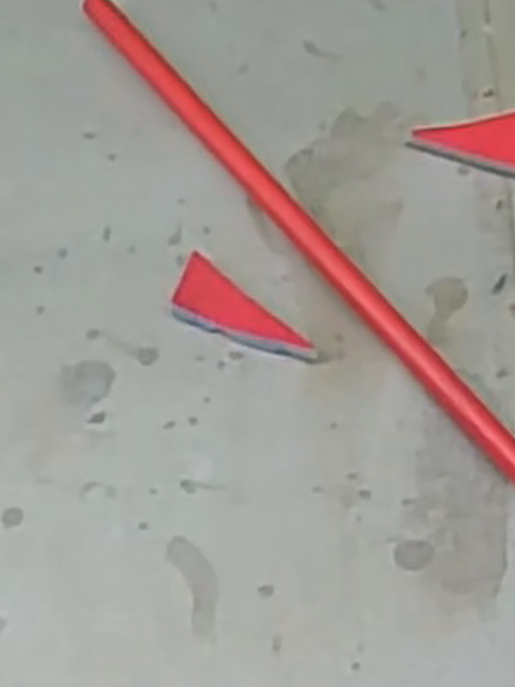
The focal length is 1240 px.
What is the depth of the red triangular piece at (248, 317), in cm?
31.1
